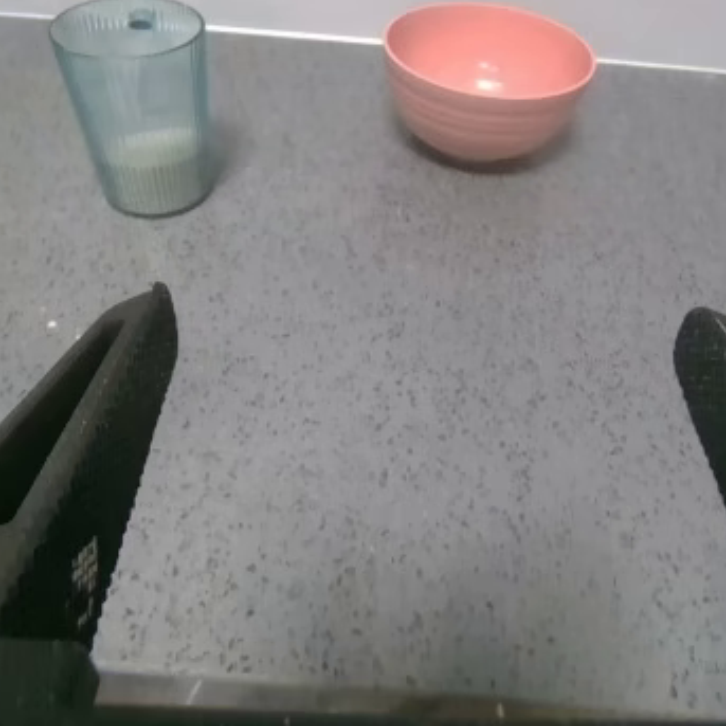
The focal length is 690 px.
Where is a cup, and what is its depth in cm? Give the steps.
Pixel: (132, 104)
Endpoints: (76, 115), (208, 96)
Apparent size = sqrt((208 - 76)^2 + (115 - 96)^2) = 133 px
Actual size ≈ 7.5 cm
Depth = focal length * actual size / apparent size = 690 * 7.5 / 133 = 38.9 cm
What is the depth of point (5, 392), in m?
0.338
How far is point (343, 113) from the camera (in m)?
0.541
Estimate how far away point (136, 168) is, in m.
0.406
